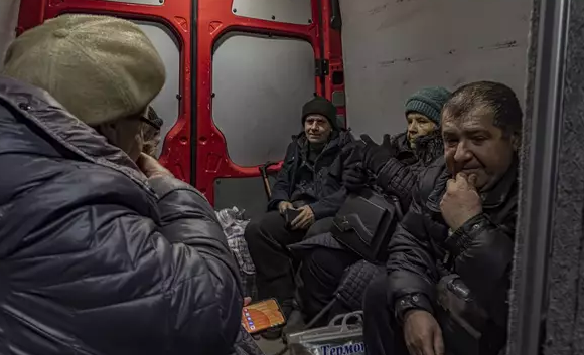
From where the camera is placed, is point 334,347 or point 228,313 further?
point 334,347

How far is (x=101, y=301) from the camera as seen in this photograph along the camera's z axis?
2.60 feet

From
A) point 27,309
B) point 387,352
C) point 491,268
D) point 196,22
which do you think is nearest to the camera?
point 27,309

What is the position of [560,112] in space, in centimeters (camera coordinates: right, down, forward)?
(24, -6, 48)

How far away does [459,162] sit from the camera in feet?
5.55

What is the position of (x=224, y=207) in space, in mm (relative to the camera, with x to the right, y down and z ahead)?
(-473, 211, 3796)

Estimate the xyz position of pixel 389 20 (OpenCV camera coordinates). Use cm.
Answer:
(61, -98, 342)

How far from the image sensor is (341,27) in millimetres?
3989

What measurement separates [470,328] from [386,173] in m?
1.19

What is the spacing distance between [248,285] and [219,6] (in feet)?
6.05

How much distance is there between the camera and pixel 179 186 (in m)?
1.10

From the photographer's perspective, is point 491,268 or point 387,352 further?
point 387,352

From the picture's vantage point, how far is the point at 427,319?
1662mm

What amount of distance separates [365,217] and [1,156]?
194 cm

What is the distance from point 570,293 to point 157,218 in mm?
698

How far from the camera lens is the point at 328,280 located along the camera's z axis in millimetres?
2700

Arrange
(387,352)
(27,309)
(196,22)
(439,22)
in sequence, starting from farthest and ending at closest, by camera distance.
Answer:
(196,22), (439,22), (387,352), (27,309)

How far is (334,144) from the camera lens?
11.0 ft

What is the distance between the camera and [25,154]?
0.79 meters

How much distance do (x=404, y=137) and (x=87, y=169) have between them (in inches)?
87.3

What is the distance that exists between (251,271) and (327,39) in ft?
5.83

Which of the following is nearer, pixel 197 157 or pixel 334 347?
pixel 334 347

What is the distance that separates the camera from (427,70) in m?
3.04
